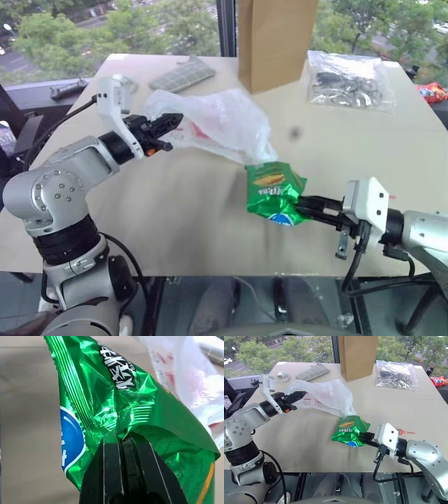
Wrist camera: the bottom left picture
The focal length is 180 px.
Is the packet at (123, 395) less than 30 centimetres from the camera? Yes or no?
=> yes
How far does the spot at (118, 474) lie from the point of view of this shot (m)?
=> ~0.062 metres
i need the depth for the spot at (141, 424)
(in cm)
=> ~9.3 centimetres
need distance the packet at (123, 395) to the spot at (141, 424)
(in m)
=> ~0.023 metres
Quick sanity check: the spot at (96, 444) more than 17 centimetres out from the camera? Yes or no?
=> no
